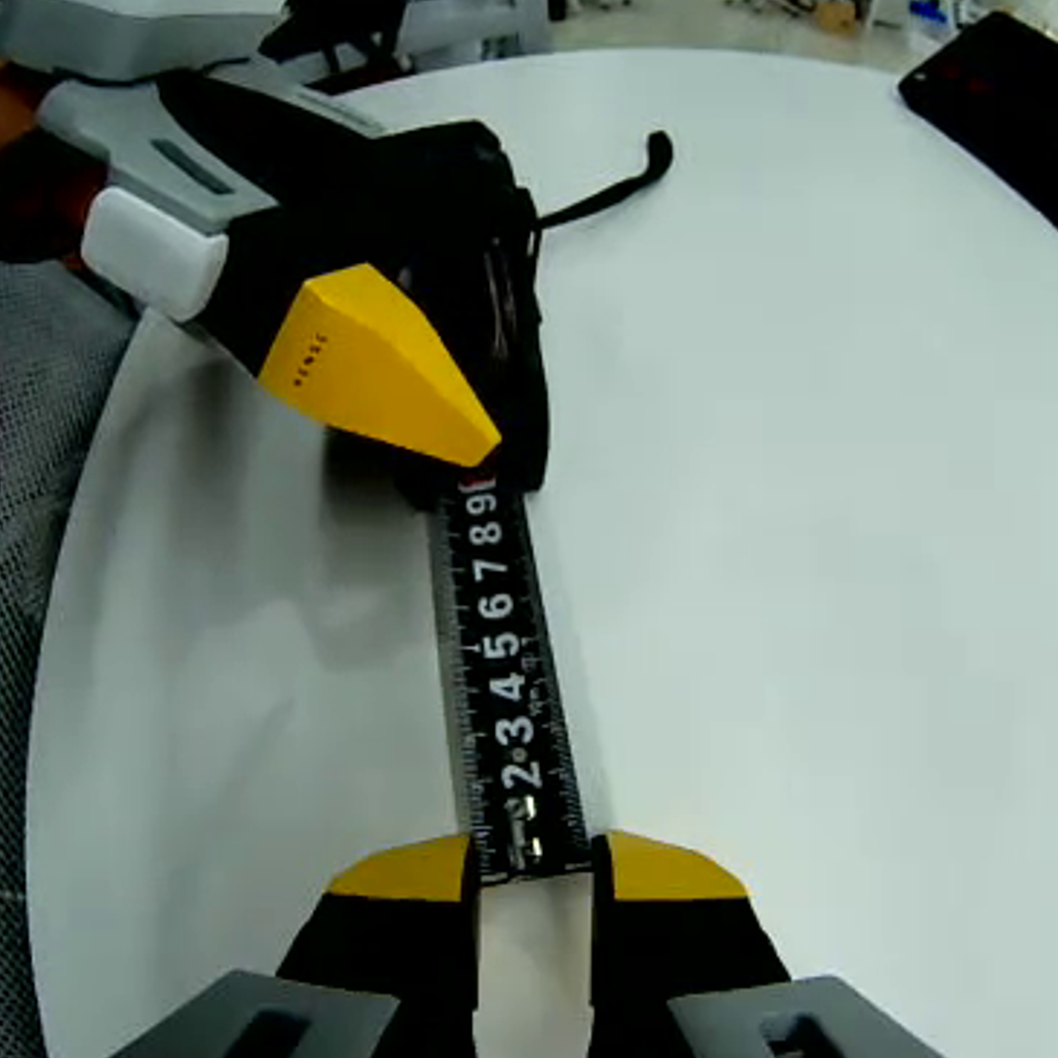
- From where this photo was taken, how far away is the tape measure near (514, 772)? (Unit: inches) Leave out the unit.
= 4.5
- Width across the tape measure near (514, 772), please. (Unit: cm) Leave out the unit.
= 2.2
